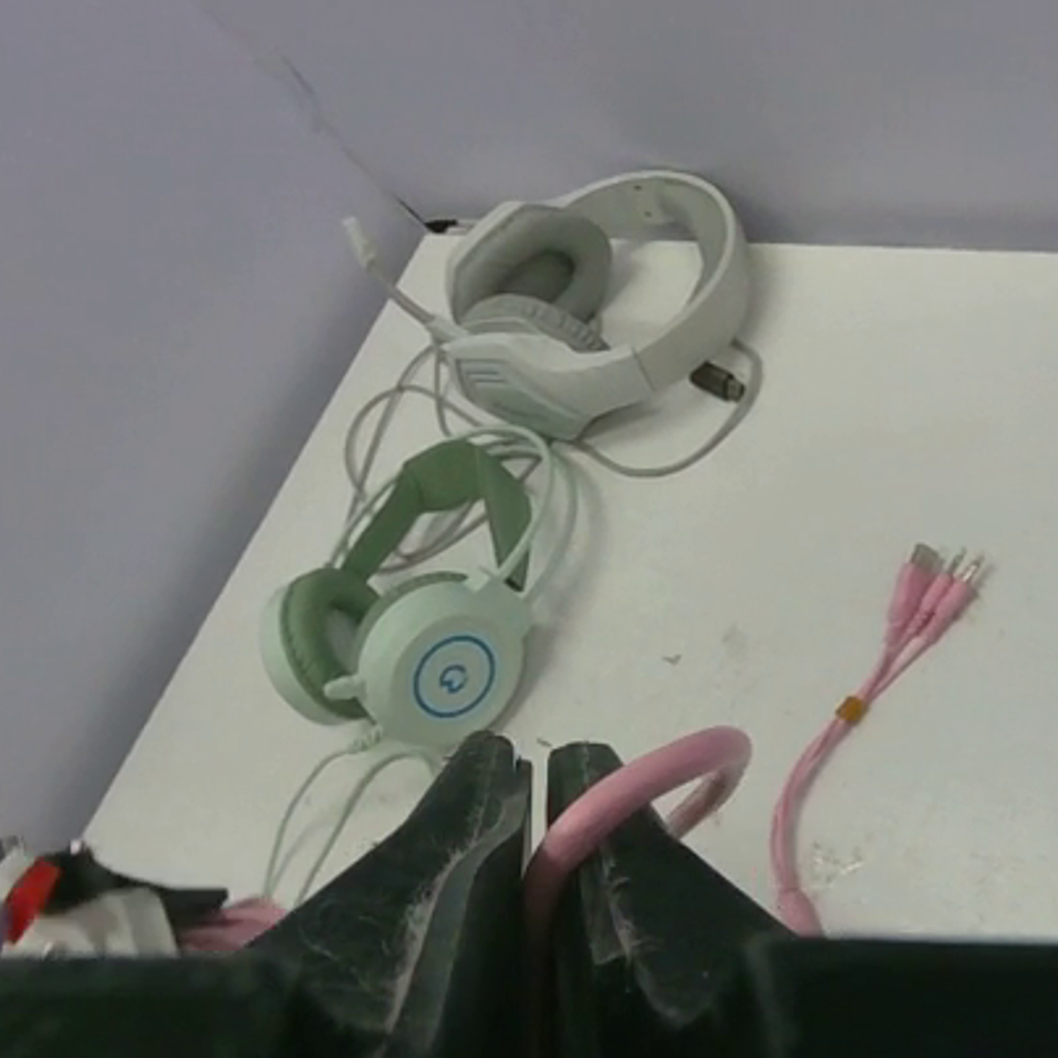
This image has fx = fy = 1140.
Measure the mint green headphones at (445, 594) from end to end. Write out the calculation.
Physical size ≈ 18.6 cm
Edges: (319, 721), (530, 510)
Size in the image = sqrt((530 - 319)^2 + (721 - 510)^2) = 298 px
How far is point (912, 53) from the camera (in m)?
0.544
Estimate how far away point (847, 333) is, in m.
0.665
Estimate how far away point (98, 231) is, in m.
0.833
